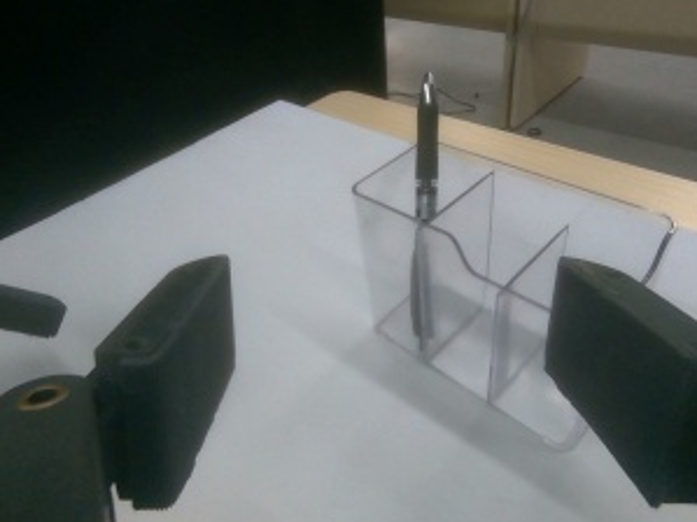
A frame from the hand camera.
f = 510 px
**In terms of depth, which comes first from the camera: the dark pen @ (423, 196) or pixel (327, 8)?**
The dark pen @ (423, 196), I think.

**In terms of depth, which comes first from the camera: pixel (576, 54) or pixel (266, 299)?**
Pixel (266, 299), I think.

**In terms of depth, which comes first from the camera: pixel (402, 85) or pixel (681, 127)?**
Pixel (681, 127), I think.

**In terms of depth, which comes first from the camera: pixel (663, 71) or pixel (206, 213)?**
Pixel (206, 213), I think.

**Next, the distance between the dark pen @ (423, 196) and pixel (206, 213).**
That's roughly 0.7 ft.

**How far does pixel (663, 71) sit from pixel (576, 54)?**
Approximately 1.4 ft.

